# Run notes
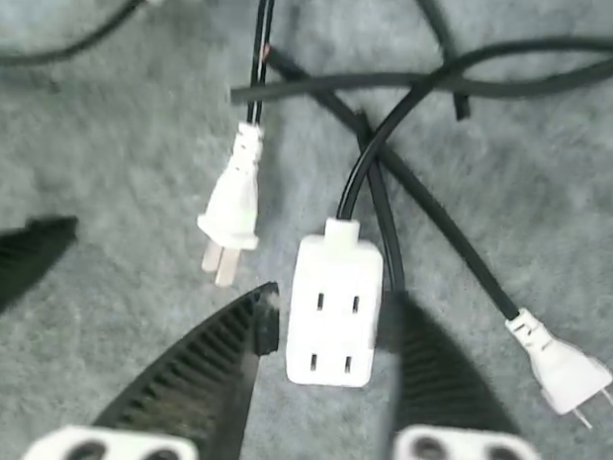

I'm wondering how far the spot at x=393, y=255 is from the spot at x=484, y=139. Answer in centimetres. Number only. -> 5.4
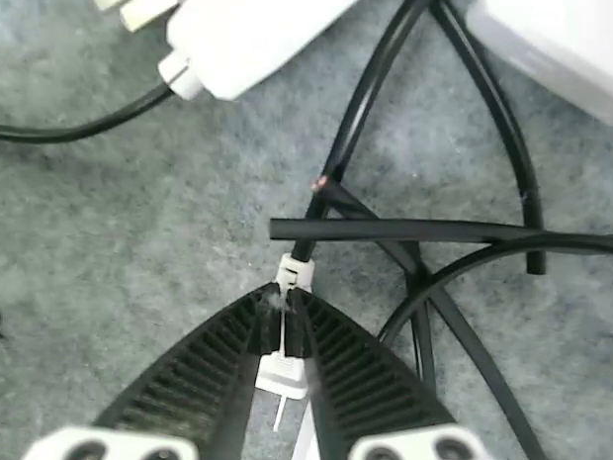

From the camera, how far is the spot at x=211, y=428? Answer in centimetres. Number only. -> 8.2
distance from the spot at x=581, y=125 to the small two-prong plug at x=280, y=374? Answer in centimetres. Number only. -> 11.3
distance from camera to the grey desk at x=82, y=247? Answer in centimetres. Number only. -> 14.1
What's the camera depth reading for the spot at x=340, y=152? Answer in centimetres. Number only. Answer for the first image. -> 17.4
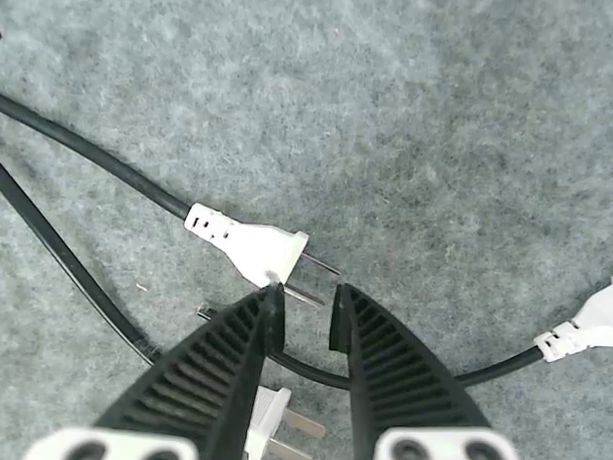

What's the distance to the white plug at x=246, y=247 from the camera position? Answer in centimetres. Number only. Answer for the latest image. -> 14.7
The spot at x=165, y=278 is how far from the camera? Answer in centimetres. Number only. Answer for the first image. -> 17.9
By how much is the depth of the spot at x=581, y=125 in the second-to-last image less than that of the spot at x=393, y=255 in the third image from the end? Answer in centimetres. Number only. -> 3.7
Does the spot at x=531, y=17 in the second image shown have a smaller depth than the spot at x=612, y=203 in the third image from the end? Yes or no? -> Yes.
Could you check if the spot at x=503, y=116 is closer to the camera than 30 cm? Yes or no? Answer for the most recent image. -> Yes.
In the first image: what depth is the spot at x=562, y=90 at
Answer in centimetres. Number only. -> 15.8
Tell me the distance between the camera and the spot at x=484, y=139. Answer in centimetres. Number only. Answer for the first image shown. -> 16.6
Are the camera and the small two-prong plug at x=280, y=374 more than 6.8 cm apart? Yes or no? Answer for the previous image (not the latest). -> Yes.
